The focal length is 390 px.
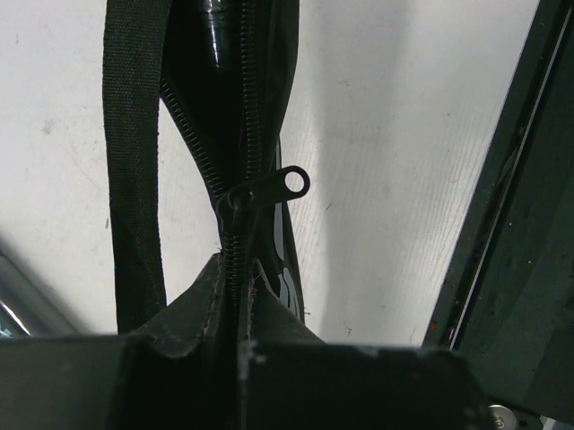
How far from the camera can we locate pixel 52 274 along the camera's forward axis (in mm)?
445

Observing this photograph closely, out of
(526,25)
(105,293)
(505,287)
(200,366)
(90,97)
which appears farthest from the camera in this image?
(105,293)

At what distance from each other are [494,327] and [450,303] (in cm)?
4.0

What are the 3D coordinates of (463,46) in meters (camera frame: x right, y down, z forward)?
(0.139, -0.134, 0.321)

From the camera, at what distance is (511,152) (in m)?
0.328

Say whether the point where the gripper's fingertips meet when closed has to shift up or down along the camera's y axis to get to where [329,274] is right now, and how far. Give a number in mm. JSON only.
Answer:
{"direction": "down", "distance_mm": 38}

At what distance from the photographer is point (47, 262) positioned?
44.4cm

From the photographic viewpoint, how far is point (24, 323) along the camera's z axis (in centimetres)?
39.9

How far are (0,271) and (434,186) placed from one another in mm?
470

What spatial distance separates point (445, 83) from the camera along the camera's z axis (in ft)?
1.076

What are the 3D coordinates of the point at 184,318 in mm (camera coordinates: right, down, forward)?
(-23, 23, 85)

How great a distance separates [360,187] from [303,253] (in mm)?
82

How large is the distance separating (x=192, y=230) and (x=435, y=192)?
0.233 meters

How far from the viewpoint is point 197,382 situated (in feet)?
0.200

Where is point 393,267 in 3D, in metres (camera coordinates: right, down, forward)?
(0.095, 0.047, 0.359)

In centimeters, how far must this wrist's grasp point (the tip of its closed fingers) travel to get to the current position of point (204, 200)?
25.1

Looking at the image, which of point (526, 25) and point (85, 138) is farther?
point (85, 138)

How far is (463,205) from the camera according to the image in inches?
13.38

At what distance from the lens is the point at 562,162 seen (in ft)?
1.051

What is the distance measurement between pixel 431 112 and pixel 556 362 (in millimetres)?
232

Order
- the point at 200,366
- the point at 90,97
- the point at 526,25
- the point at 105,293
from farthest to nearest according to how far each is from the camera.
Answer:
the point at 105,293
the point at 90,97
the point at 526,25
the point at 200,366

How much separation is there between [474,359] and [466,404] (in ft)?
1.227

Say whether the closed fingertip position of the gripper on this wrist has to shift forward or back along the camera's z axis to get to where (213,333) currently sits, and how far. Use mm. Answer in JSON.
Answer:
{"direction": "back", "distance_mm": 67}

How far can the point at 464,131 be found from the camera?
33.1 cm

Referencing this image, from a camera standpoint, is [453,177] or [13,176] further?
[13,176]

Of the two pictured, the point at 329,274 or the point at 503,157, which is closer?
the point at 503,157

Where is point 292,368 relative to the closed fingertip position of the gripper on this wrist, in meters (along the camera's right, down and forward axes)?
(0.020, -0.006, -0.116)
